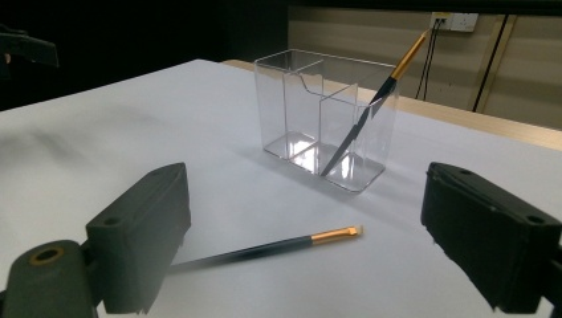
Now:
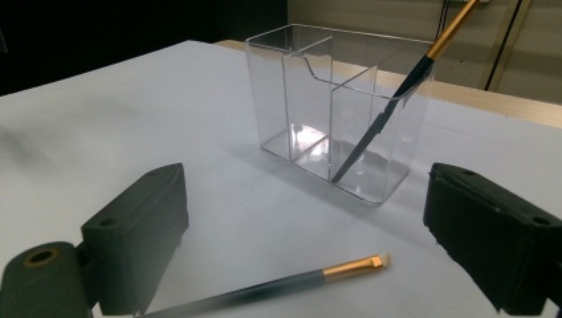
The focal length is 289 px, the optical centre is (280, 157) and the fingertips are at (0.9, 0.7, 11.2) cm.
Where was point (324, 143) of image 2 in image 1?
[315, 146]
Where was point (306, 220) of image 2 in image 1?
[299, 203]
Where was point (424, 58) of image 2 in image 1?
[389, 78]
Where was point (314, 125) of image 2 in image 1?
[308, 131]
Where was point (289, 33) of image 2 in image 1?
[289, 57]
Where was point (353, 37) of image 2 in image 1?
[339, 61]
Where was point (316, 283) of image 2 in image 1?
[304, 245]
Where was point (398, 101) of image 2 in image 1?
[369, 109]
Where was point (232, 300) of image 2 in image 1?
[234, 257]
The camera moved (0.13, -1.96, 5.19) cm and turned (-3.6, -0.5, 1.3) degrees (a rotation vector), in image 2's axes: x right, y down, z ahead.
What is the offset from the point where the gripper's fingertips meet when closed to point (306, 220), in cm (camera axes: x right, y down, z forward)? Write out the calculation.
In image 1: (299, 203)
Lens distortion: small
Corrected for the turn = (299, 203) rotated by (3.6, 0.5, -1.3) degrees = (302, 184)
Disparity in y = 184 − 220 = -36 px
Pixels from centre = 184 − 157 = 27 px
Depth = (focal length × move down − pixels from centre × move ahead) / disparity = (289 × (-1.96) − 27 × 5.19) / (-36) = (-566.44 − 140.13) / (-36) = -706.57 / (-36) = 19.6 cm
Right of the camera = (x − centre x) × depth / focal length = (306 − 280) × 19.6 / 289 = 1.8 cm
Down from the camera = (y − centre y) × depth / focal length = (220 − 157) × 19.6 / 289 = 4.3 cm
Offset = (right, down, depth) − fingertips = (1.8, 4.3, 19.6) − (0.9, 0.7, 11.2) = (0.9, 3.6, 8.4) cm
If I closed now, would that point be between the fingertips? no
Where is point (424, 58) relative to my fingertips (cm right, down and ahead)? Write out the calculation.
In image 1: (389, 78)
Lens distortion: small
Corrected for the turn = (389, 78) rotated by (3.6, 0.5, -1.3) degrees = (392, 55)
Disparity in x = 392 − 424 = -32 px
Pixels from centre = 392 − 280 = 112 px
Depth = (focal length × move right − pixels from centre × move ahead) / disparity = (289 × 0.13 − 112 × 5.19) / (-32) = (37.57 − 581.28) / (-32) = -543.71 / (-32) = 17.0 cm
Right of the camera ≈ 8.6 cm
Down from the camera ≈ -5.9 cm
Offset = (right, down, depth) − fingertips = (8.6, -5.9, 17.0) − (0.9, 0.7, 11.2) = (7.7, -6.6, 5.8) cm
If I closed now, would that point be between the fingertips? no
